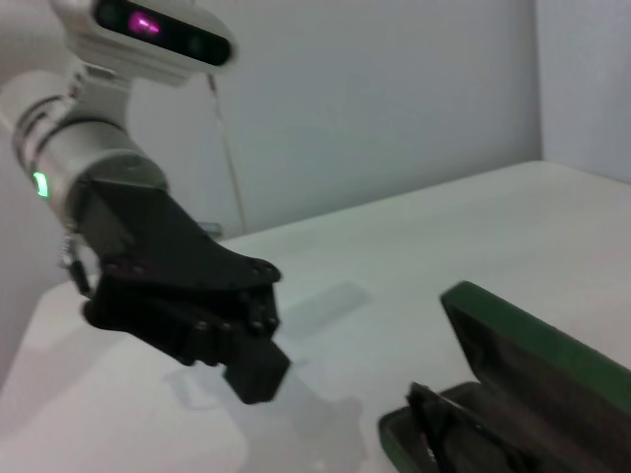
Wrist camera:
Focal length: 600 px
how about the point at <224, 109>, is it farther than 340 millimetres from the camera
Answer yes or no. yes
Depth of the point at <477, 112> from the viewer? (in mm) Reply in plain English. The estimated depth of the point at <477, 112> from the camera is 759 millimetres.
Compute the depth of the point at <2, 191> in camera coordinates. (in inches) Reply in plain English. The point at <2, 191> lies at roughly 24.2 inches from the camera.
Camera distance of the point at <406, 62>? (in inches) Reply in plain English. The range from the camera to the point at <406, 62> is 27.7 inches.
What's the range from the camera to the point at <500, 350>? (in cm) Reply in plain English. The point at <500, 350> is at a depth of 28.5 centimetres.
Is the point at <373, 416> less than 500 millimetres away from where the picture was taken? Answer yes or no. yes
